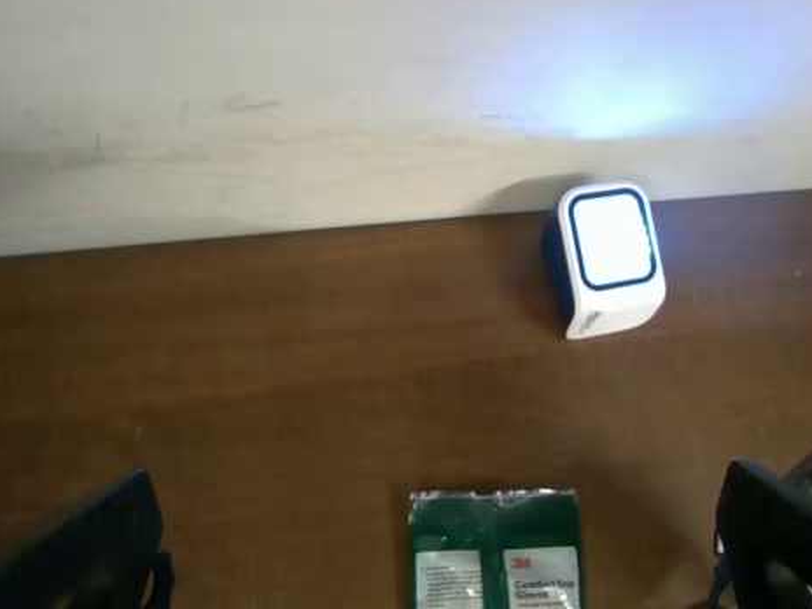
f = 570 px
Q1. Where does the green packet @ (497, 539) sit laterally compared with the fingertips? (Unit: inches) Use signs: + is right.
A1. 1.7

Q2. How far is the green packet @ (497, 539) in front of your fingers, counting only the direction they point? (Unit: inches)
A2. 9.9

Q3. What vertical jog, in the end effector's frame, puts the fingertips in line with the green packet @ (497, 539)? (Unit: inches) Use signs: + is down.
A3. 12.0

